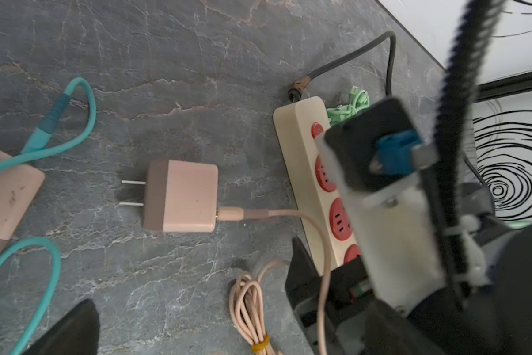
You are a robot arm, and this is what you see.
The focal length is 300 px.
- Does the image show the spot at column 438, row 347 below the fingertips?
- Yes.
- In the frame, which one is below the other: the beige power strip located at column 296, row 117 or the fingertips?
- In the frame, the fingertips are below the beige power strip located at column 296, row 117.
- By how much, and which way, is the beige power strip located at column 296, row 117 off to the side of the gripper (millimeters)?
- It's 57 mm right.
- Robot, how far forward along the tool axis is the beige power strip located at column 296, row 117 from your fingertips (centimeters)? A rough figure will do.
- Around 18 cm to go.
